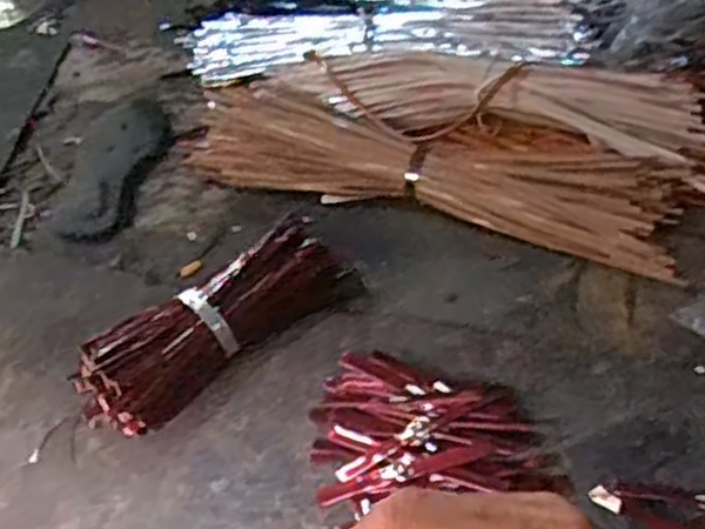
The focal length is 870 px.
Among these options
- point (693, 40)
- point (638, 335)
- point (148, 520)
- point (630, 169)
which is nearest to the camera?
point (148, 520)

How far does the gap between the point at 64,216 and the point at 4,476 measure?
12.74 inches

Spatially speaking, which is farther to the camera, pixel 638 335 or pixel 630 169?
pixel 630 169

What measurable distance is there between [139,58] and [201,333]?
0.58 metres

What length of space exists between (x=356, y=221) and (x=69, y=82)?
48.7cm

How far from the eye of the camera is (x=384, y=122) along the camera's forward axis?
0.97 meters

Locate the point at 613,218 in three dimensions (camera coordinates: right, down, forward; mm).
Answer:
(271, -48, 896)

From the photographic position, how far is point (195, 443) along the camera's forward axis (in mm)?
762

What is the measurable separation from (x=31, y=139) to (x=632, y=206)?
72.2cm

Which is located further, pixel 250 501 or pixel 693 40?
pixel 693 40

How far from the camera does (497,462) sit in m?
0.69

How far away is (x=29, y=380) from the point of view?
824mm

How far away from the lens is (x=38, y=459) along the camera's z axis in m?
0.76

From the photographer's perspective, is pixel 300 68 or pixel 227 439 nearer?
pixel 227 439

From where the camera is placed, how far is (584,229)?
2.938ft

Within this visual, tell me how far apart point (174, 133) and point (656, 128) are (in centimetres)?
56.4

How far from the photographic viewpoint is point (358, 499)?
690 mm

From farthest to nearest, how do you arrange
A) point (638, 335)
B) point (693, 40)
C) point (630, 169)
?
point (693, 40) → point (630, 169) → point (638, 335)

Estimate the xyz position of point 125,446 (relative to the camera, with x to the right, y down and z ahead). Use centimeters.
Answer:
(-19.9, 15.9, 75.8)

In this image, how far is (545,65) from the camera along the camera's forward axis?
0.95 metres

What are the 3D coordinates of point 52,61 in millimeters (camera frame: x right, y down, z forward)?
(-417, -282, 1207)

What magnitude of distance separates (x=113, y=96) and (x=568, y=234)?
61.7 cm

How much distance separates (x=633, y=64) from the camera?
99.9cm
